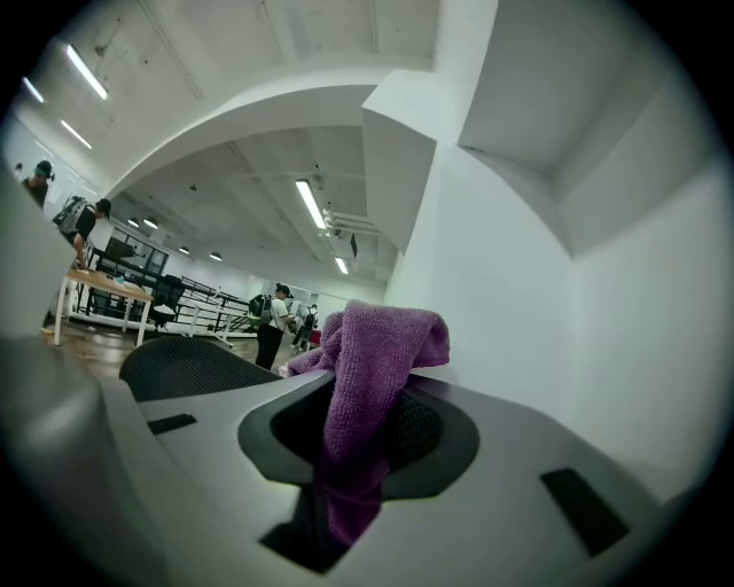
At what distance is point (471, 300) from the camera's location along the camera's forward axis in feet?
0.470

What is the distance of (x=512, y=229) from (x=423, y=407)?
0.206 meters

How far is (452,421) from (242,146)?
3.552 metres

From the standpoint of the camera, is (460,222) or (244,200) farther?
(244,200)

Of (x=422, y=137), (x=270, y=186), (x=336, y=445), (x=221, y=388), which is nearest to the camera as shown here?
(x=336, y=445)

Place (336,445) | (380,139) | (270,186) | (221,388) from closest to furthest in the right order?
(336,445) → (221,388) → (380,139) → (270,186)

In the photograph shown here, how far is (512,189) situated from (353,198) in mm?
3013

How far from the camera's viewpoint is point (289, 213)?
11.983 feet

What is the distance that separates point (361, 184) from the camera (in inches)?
96.14

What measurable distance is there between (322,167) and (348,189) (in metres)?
0.546

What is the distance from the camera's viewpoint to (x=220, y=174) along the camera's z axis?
2448 mm

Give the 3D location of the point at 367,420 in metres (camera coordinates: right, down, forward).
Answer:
(0.002, 0.064, 0.071)

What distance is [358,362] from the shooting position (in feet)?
0.261

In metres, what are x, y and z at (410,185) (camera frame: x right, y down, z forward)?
(0.105, -0.228, 0.343)

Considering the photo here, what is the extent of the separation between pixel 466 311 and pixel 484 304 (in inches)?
0.79

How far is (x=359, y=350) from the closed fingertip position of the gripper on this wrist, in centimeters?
3.3

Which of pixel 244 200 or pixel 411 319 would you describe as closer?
pixel 411 319

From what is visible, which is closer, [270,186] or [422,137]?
[422,137]

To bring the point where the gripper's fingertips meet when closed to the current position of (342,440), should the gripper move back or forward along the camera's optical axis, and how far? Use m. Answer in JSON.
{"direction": "back", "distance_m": 0.038}

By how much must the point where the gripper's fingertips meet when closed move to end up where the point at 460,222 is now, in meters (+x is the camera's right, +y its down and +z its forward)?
(0.112, -0.123, 0.059)

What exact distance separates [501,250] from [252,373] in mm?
331

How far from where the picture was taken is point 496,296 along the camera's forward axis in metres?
0.140

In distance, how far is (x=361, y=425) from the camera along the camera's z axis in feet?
0.230

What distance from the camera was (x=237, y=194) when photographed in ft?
9.522

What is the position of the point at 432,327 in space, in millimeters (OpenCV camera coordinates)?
(43, 24, 100)

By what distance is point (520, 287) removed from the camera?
138 mm

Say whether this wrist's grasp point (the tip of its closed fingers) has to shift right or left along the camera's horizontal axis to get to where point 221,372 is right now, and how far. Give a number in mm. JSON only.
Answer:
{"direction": "left", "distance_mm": 175}
